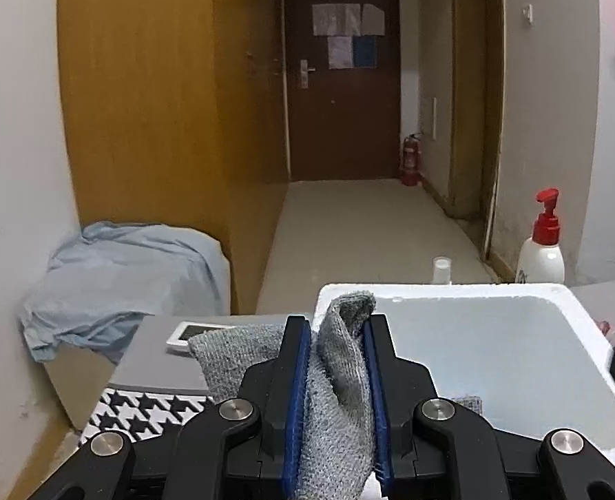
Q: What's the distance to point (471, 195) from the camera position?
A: 278.1 centimetres
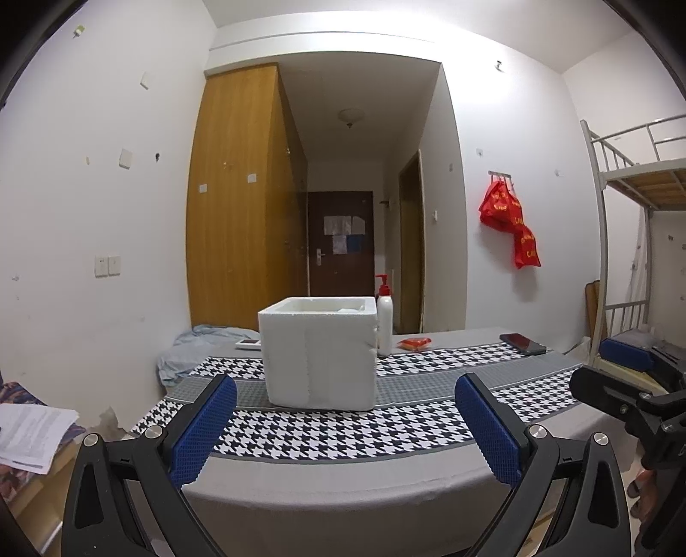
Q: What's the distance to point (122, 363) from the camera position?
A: 88.2 centimetres
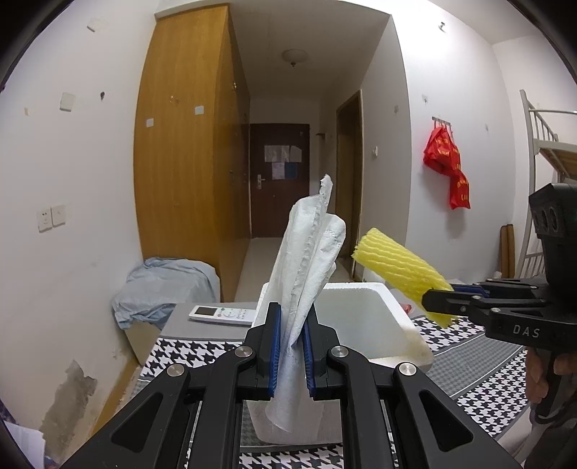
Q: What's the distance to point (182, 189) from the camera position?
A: 124.3 centimetres
